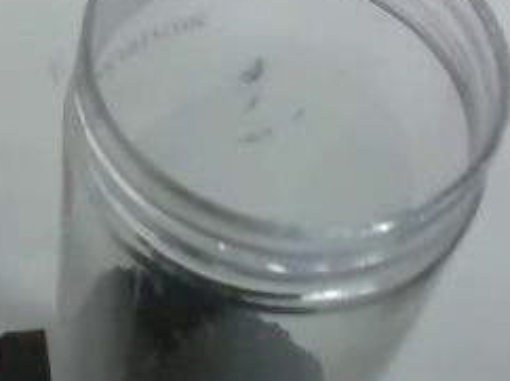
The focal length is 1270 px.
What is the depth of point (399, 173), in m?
0.18
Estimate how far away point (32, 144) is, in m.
0.38
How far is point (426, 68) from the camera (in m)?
0.18
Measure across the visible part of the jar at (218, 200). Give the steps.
Physical size ≈ 6.0 cm
Edge pixels: (63, 138), (433, 286)
Size in pixels = √((433 − 63)² + (286 − 138)²) = 399 px
